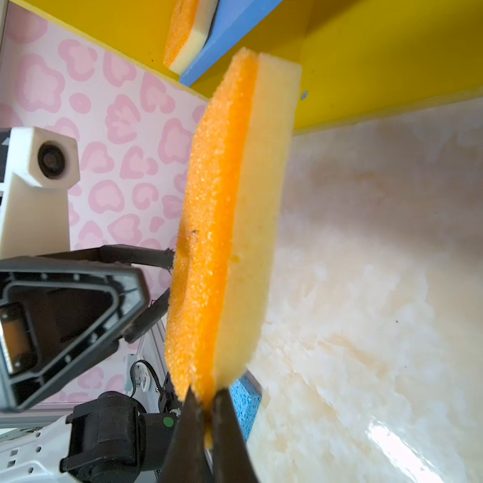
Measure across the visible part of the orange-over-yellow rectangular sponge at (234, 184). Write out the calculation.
Real size: about 10.1 cm
Edge pixels: (201, 402), (255, 53)
Size in the image = sqrt((255 - 201)^2 + (402 - 53)^2) = 353 px
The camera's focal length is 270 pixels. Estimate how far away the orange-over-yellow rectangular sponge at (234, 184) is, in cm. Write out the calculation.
Depth = focal length * real size / size in the image = 270 * 10.1 / 353 = 7.7 cm
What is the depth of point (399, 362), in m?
0.177
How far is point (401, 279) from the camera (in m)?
0.186
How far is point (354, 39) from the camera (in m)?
0.251
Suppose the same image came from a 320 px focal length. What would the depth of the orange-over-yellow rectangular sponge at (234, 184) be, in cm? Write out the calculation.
Depth = focal length * real size / size in the image = 320 * 10.1 / 353 = 9.2 cm
